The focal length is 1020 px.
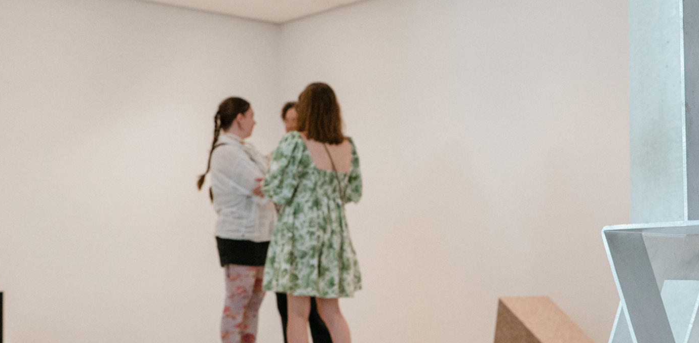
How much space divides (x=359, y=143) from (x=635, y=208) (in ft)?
16.3

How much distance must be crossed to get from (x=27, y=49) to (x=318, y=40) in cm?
202

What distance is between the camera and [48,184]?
684cm

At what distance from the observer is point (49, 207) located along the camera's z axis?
683cm

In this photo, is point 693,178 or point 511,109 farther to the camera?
point 511,109

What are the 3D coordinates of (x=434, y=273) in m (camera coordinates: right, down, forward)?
(0.55, 0.66, 6.56)

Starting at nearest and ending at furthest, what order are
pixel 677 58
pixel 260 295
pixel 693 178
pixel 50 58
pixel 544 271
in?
pixel 693 178
pixel 677 58
pixel 260 295
pixel 544 271
pixel 50 58

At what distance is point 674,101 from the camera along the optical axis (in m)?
2.19

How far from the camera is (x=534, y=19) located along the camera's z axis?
6.03 metres

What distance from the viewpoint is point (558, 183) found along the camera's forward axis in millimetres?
5791

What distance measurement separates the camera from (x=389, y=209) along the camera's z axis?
696 centimetres

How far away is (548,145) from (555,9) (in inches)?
31.5

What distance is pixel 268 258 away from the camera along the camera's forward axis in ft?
13.7

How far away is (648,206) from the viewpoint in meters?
2.27

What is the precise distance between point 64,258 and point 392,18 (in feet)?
8.80

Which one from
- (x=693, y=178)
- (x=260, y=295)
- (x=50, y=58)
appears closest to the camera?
(x=693, y=178)

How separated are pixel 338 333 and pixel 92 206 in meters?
3.40

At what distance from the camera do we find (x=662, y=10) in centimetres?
223

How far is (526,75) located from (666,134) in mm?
3875

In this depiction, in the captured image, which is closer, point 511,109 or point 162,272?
point 511,109

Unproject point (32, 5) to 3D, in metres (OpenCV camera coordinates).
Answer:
(-2.04, -1.08, 6.85)

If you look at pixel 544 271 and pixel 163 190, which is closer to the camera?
pixel 544 271

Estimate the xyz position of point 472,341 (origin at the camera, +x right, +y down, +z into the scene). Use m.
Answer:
(0.75, 1.04, 6.23)
